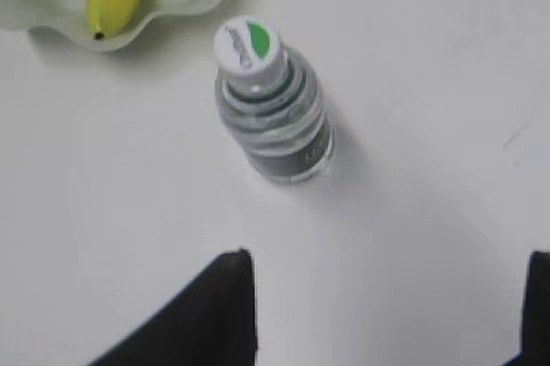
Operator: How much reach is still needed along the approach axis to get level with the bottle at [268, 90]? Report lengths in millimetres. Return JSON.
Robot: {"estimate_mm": 211}
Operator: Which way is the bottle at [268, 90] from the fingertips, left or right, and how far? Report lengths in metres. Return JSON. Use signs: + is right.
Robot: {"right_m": -0.055}
